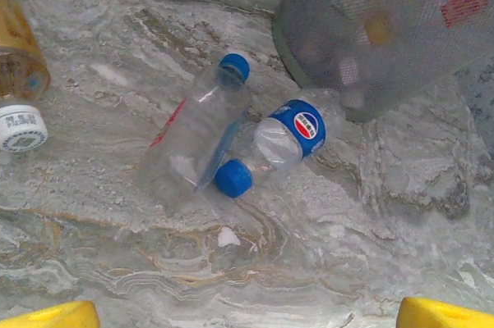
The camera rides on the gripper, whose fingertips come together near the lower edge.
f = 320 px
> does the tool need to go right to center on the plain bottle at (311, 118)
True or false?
true
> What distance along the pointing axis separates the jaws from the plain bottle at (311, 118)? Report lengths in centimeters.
23.7 centimeters
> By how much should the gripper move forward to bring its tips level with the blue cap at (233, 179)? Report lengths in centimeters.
18.2 centimeters
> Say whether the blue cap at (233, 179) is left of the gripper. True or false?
true
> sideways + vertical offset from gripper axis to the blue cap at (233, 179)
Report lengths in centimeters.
left 1.1 centimeters, down 3.2 centimeters
